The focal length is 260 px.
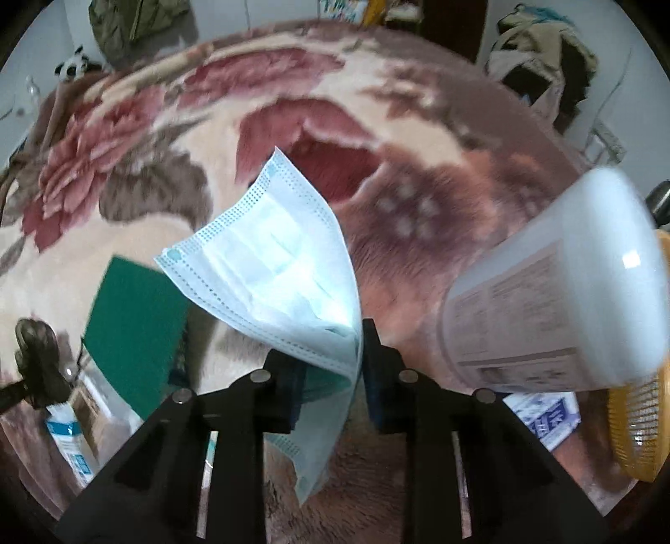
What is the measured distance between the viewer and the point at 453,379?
0.497 feet

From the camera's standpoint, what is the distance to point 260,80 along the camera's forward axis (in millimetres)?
409

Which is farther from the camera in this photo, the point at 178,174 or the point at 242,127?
the point at 242,127

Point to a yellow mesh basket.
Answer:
[641,419]

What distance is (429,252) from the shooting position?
189mm

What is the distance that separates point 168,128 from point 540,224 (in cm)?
49.2

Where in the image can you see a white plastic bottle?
[557, 289]

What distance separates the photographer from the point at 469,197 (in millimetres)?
216

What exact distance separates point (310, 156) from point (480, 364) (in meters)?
0.249

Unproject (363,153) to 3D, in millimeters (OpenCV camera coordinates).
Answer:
(35, -122, 258)

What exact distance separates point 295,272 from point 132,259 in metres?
0.204

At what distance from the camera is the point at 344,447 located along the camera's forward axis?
130 mm

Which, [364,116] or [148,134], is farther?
[148,134]

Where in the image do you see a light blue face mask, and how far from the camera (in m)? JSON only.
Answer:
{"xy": [277, 268], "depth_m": 0.106}

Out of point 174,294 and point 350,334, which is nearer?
point 350,334

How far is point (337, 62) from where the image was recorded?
1.416 feet

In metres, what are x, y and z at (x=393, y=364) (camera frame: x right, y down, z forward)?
(0.022, 0.035, 0.085)

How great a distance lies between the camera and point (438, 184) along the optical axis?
223mm

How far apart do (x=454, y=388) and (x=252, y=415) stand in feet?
0.475

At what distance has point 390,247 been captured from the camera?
7.48 inches
